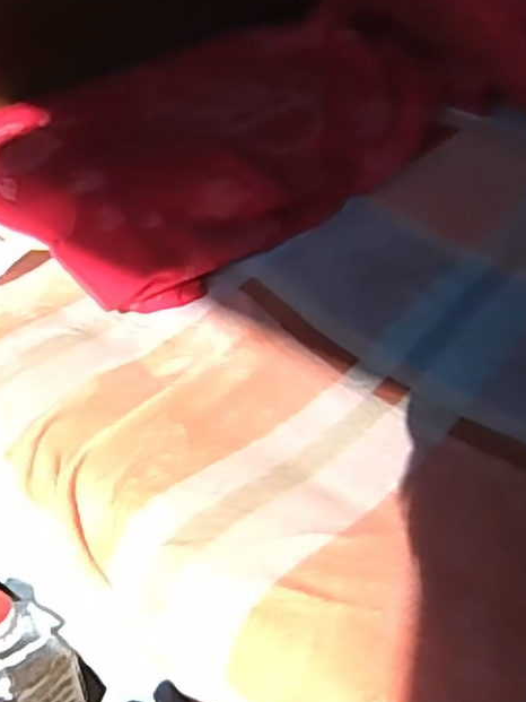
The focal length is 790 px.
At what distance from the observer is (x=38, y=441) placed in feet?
2.256

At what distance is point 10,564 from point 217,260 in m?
0.401

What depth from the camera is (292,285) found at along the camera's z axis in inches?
34.47

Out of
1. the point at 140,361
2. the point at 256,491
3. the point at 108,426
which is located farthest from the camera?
the point at 140,361

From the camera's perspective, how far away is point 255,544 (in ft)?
1.957

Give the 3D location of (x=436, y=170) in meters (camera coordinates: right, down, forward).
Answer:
(0.243, -0.253, 1.116)

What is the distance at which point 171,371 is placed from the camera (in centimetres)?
75.7

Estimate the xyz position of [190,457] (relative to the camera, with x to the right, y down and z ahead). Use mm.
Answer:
(-61, 89, 665)

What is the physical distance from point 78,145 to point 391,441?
492mm

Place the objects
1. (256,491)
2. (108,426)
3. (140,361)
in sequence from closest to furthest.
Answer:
(256,491) → (108,426) → (140,361)

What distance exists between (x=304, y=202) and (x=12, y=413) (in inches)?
17.08

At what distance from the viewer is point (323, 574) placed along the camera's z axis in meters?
0.569

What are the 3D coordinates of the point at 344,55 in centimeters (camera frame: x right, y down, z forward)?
(10.3, -36.8, 100.1)

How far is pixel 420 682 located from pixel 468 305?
439 millimetres

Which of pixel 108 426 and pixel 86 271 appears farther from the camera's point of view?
pixel 86 271

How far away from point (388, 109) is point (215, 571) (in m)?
0.702

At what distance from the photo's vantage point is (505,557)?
57.4 cm

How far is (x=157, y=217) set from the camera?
0.804 metres

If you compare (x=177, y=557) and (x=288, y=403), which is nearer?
(x=177, y=557)

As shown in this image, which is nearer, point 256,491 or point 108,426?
point 256,491

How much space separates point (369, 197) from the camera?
1.053 metres

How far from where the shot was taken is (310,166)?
0.973 m

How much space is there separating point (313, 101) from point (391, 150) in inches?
5.73
